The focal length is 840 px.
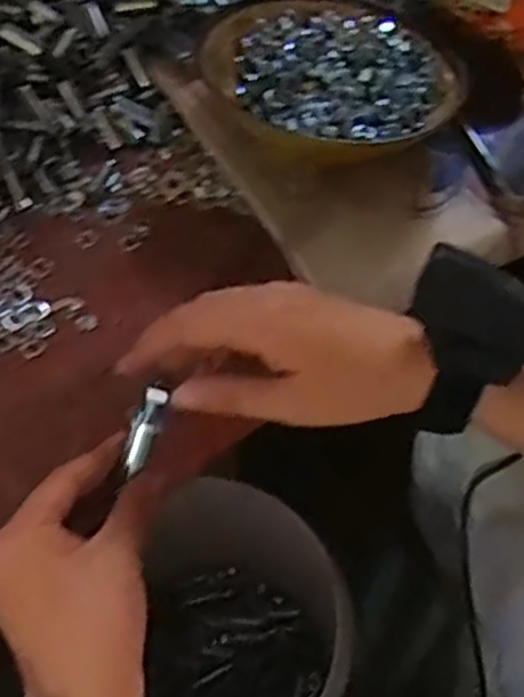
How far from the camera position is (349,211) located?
58.8 cm

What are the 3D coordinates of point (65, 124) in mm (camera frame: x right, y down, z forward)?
(-151, -173, 648)

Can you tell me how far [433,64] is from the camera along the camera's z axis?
61.1 centimetres

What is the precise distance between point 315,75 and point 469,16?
0.492 feet

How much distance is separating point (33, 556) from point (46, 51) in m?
0.43

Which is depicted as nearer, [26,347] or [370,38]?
[26,347]

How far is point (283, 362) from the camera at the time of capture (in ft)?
1.19

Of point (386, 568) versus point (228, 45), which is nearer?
point (228, 45)

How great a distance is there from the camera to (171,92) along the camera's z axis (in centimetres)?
65.8

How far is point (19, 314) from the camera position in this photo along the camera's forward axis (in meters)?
0.56

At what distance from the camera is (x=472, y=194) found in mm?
601

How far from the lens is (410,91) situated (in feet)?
1.98

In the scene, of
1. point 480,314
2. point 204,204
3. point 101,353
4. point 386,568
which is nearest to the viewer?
point 480,314

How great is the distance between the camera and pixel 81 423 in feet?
1.75

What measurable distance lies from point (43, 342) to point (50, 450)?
70mm

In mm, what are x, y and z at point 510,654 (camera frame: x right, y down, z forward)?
(146, 179, 496)

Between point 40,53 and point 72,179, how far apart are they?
10.2cm

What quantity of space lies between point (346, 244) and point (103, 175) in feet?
0.64

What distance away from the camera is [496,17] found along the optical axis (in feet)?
2.13

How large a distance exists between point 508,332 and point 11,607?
23.0cm

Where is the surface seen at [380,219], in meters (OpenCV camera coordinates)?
(0.085, -0.092, 0.593)

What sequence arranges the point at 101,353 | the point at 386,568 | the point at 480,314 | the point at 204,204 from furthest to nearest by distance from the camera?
the point at 386,568, the point at 204,204, the point at 101,353, the point at 480,314

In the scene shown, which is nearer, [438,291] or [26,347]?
[438,291]
